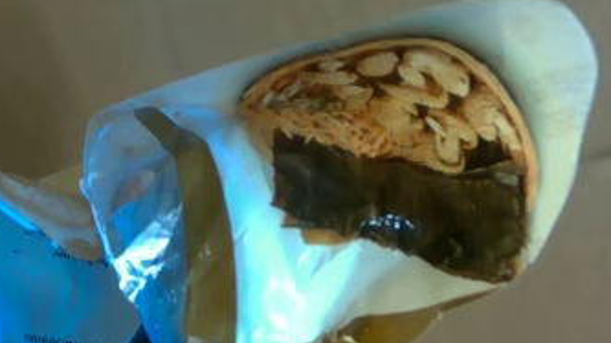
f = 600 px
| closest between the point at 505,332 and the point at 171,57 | The point at 171,57 |
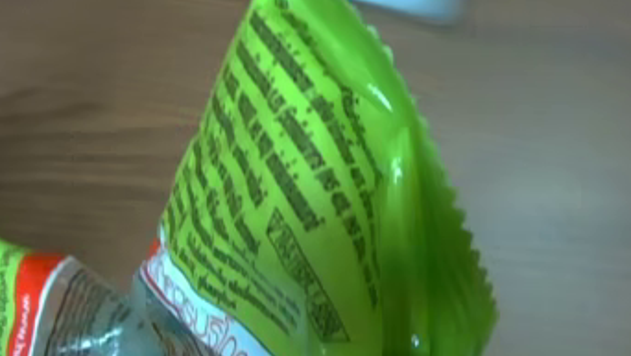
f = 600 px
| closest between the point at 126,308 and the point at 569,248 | The point at 126,308 |
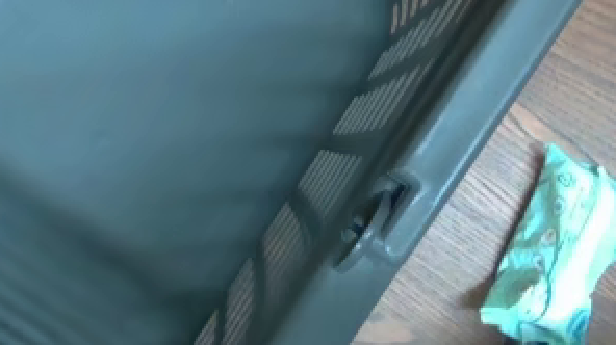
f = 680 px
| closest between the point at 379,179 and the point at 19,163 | The point at 379,179 |
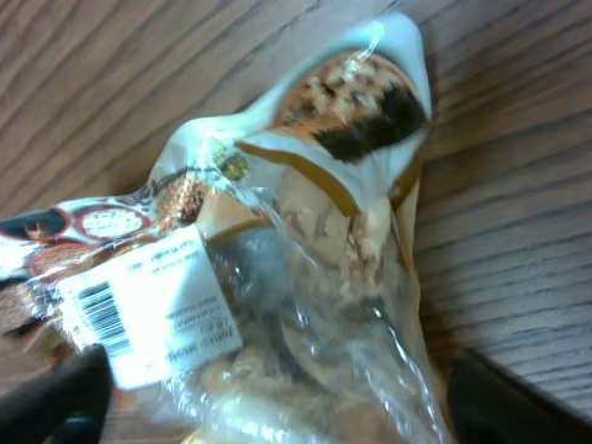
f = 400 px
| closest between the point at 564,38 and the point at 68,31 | The point at 564,38 |
